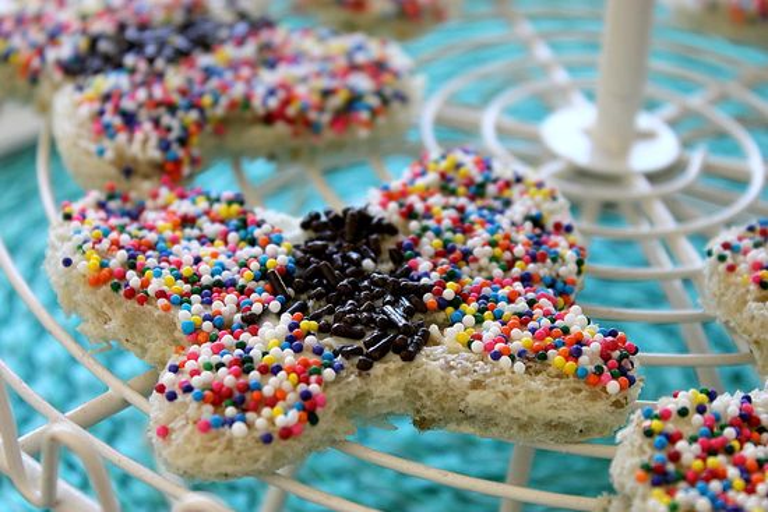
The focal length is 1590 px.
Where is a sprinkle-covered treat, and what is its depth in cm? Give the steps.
Location: (348, 313)
Edge pixels: (63, 304), (637, 350)
Size in pixels = √((637 - 63)² + (350 - 304)²) = 576 px
True size ≈ 8.0 cm
Distance from the camera = focal length × true size / size in pixels = 1590 × 8.0 / 576 = 22.1 cm
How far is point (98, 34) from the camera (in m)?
0.279
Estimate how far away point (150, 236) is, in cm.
23.3
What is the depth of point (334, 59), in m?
0.278
